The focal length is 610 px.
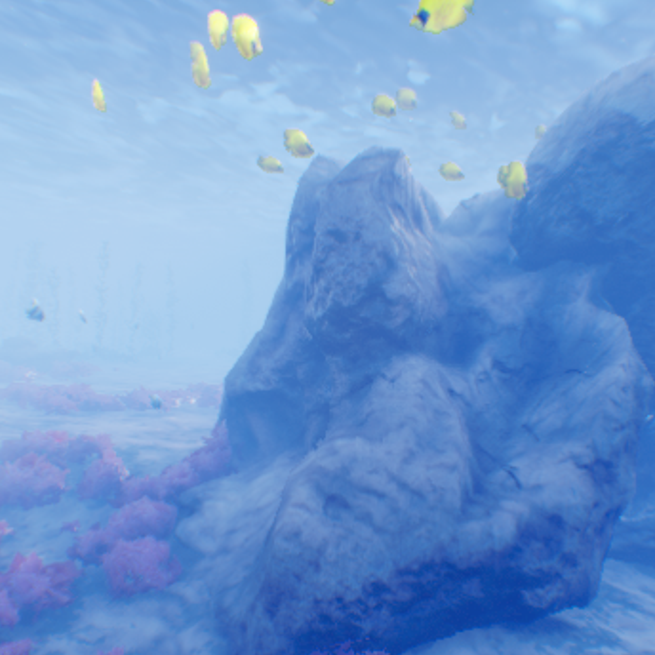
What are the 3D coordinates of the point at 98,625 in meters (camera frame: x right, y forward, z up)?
(-3.44, 8.98, -4.52)

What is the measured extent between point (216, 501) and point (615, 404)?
7.05 m

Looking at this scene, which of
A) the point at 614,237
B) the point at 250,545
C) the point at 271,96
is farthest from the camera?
the point at 271,96

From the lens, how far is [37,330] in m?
44.2

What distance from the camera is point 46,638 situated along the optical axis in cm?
862

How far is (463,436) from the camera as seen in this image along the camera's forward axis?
9529 mm

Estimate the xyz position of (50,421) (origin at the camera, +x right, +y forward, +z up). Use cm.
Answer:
(-793, 1775, -281)

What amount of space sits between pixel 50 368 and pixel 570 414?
2895 cm

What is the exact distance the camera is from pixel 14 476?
12793 mm

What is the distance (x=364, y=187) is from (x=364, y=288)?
1.75 m

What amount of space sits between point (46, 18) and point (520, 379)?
64.6ft

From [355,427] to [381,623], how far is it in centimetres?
291

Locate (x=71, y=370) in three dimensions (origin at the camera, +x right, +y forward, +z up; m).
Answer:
(-12.03, 29.34, -2.19)

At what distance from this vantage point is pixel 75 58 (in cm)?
2437

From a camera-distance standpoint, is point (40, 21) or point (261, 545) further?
point (40, 21)

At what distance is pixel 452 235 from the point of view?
13.4 m

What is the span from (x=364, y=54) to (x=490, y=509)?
1806 cm

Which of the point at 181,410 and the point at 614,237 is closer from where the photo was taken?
the point at 614,237

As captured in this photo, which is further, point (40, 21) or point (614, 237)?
point (40, 21)

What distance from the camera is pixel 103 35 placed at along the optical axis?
73.0 ft

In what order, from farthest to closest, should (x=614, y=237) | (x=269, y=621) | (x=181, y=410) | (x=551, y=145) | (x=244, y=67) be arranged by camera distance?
(x=244, y=67) → (x=181, y=410) → (x=551, y=145) → (x=614, y=237) → (x=269, y=621)

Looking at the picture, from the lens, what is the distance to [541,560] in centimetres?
830

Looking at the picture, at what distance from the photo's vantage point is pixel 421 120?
28064 mm
